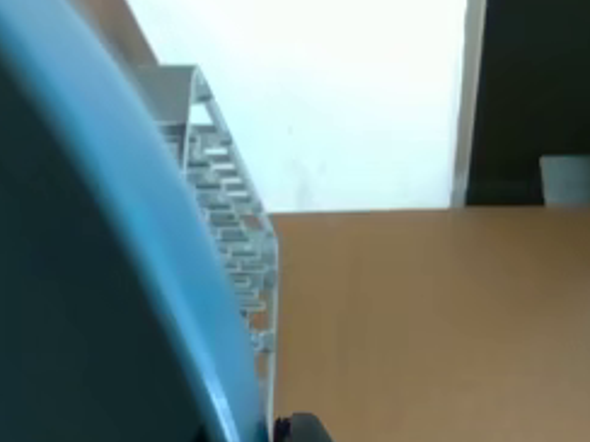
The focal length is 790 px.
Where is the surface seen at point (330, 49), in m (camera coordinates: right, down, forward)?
(0.039, -0.195, 0.883)

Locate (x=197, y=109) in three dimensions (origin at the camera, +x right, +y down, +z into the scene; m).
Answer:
(-0.100, -0.113, 0.790)

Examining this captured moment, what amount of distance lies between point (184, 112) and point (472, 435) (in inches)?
26.11

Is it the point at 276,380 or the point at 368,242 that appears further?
the point at 368,242

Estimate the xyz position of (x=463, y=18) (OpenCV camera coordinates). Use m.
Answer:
(0.178, -0.217, 0.833)

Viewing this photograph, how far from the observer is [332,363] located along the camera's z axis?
3.810ft

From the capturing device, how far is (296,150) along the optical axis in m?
1.102

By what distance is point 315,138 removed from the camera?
1072mm

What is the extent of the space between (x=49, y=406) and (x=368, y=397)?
1.056 m

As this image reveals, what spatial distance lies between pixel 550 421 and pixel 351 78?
21.58 inches

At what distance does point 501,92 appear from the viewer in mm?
2802

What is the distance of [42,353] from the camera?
11.1cm

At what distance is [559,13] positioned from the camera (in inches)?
106.39

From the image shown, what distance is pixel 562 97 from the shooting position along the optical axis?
111.05 inches

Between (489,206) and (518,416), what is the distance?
1.052 feet

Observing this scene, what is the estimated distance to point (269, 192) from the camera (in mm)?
1228

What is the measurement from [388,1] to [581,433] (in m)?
0.652

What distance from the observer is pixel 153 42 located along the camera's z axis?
874 millimetres

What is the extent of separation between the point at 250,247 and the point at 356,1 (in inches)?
15.54
